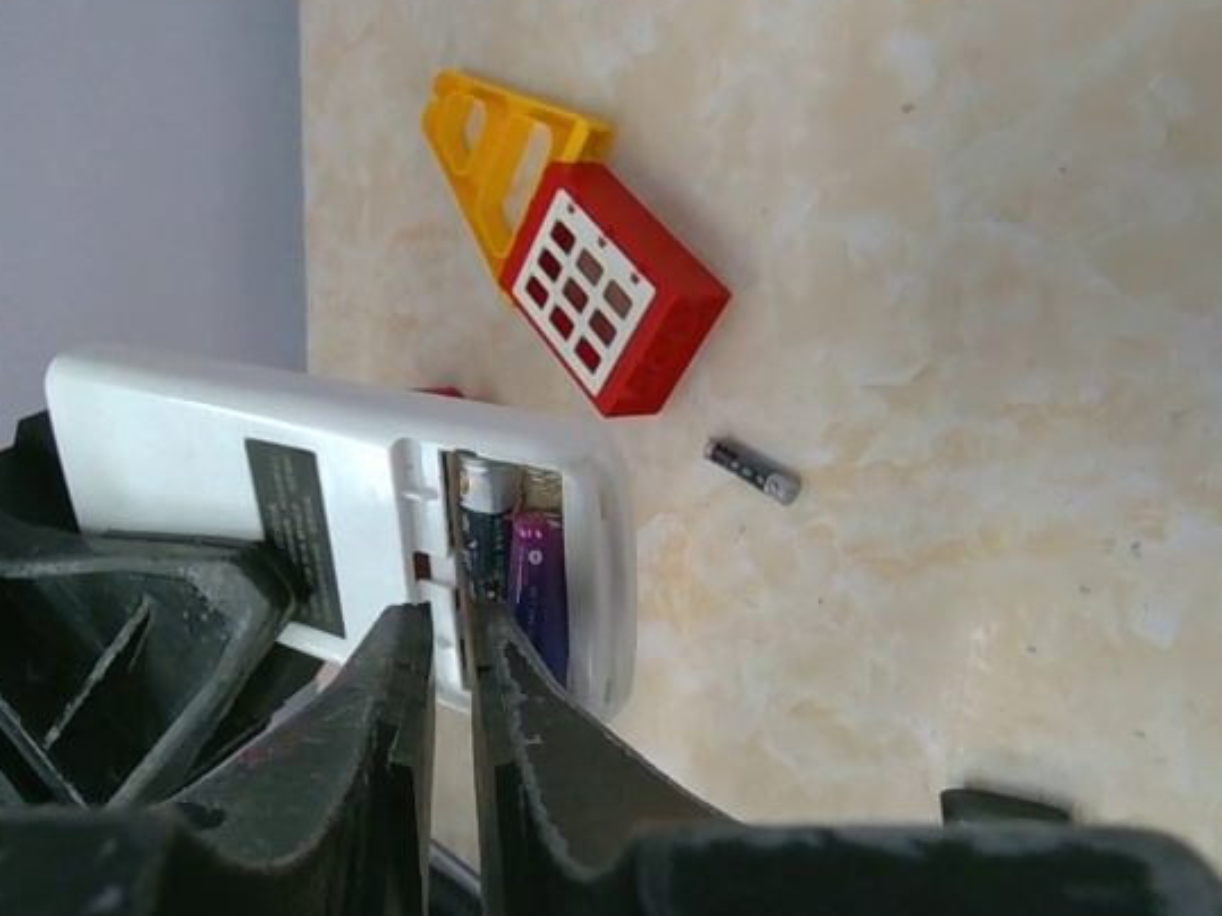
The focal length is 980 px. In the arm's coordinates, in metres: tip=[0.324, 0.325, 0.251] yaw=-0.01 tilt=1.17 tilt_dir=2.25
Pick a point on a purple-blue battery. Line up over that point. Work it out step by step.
Purple-blue battery: at (536, 572)
Going straight down, the gripper lands at: (1130, 521)
Error right in the picture ≈ 0.009 m, ignoring height (the point only appears left of the landing spot because of the viewpoint)
Error up in the picture ≈ 0.007 m, ignoring height (the point only appears below the landing spot because of the viewpoint)
Picture right, in the arm's axes = (cos(yaw), sin(yaw)) = (cos(-0.01), sin(-0.01)) = (1.000, -0.010)
Picture up, in the arm's axes = (-sin(yaw), cos(yaw)) = (0.010, 1.000)
Move = error right · picture right + error up · picture up = 0.009 · (1.000, -0.010) + 0.007 · (0.010, 1.000) = (0.009, 0.007) m
Goal = tip + move = (0.324, 0.325) + (0.009, 0.007) = (0.333, 0.332) m
Distance to move = √(0.009² + 0.007²) = 0.011 m
Lined up before moving (within 0.02 m)? 0.011 < 0.02, so yes
